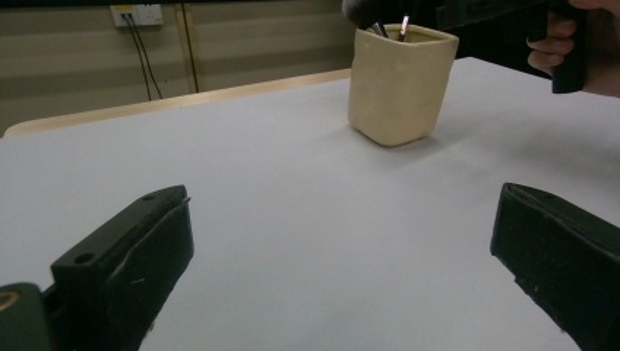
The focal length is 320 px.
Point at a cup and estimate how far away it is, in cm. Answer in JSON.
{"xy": [401, 69], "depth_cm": 28.8}
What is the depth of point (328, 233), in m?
0.236
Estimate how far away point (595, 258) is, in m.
0.062
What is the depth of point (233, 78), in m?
1.573
